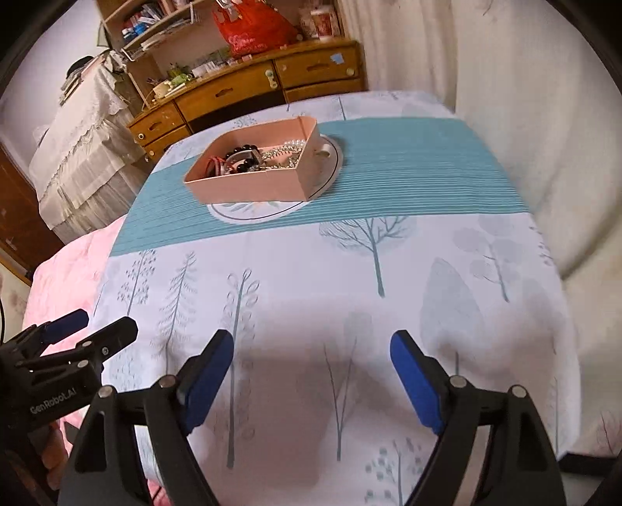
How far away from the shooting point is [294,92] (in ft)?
2.679

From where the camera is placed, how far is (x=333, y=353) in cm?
17.9

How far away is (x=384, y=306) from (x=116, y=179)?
60.31 inches

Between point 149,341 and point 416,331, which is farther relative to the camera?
point 149,341

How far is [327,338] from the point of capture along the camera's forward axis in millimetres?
186

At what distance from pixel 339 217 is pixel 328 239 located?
0.095 ft

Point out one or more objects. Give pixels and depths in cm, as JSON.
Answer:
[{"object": "pink tray", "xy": [249, 187], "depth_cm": 26.3}, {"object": "table cloth", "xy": [311, 265], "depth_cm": 22.2}]

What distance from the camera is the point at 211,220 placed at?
289 mm

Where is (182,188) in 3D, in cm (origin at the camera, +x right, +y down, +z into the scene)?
(-22.7, -14.0, 35.6)

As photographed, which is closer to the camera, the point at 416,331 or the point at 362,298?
the point at 416,331

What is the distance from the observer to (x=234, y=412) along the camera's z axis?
169 millimetres

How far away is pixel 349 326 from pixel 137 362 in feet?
0.813

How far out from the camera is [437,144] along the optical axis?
0.276 metres

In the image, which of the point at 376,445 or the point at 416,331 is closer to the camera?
the point at 376,445

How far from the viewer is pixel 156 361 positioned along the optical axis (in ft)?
0.678

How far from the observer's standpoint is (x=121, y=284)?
279mm

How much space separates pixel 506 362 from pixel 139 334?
0.385 meters

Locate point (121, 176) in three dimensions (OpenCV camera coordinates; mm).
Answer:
(-1093, -521, 960)
